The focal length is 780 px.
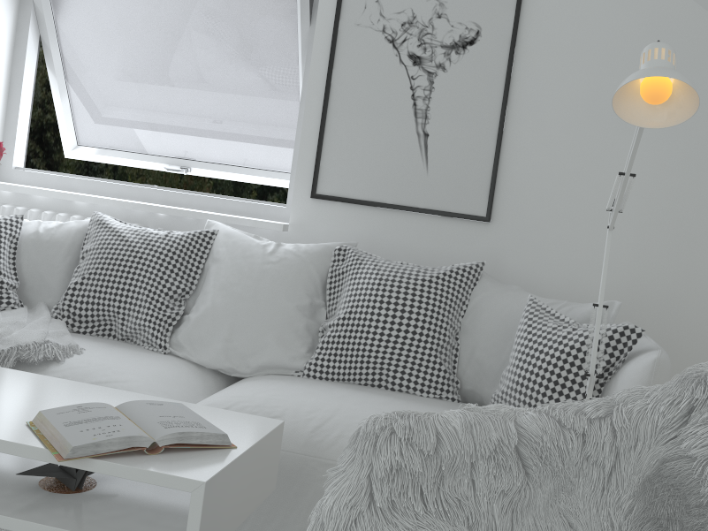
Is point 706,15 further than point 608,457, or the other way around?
point 706,15

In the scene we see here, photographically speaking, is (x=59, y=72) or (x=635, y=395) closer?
(x=635, y=395)

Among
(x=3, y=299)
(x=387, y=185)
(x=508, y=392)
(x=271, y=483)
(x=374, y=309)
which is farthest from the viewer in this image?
(x=387, y=185)

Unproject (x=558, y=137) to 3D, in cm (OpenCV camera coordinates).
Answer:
(77, -49, 293)

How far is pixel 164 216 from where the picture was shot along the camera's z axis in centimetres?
329

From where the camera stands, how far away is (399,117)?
10.0ft

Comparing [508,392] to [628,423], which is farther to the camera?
[508,392]

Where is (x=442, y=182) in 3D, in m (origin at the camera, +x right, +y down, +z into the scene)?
(0.34, -0.32, 3.02)

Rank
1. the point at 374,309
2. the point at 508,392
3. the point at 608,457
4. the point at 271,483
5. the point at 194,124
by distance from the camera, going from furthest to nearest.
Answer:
the point at 194,124
the point at 374,309
the point at 508,392
the point at 271,483
the point at 608,457

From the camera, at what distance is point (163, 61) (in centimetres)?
356

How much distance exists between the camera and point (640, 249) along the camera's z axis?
288cm

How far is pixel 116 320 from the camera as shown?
2749 millimetres

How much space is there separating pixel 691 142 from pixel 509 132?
26.2 inches

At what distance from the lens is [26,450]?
145 cm

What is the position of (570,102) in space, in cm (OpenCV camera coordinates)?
(82, -61, 292)

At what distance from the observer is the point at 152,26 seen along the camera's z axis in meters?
3.48

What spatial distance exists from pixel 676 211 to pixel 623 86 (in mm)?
1712

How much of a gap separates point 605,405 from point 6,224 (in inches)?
89.1

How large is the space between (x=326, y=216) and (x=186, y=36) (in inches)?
42.5

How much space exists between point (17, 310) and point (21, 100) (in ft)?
4.13

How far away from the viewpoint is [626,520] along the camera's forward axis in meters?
1.28

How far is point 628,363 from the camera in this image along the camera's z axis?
202cm

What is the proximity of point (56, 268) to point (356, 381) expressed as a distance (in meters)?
1.22
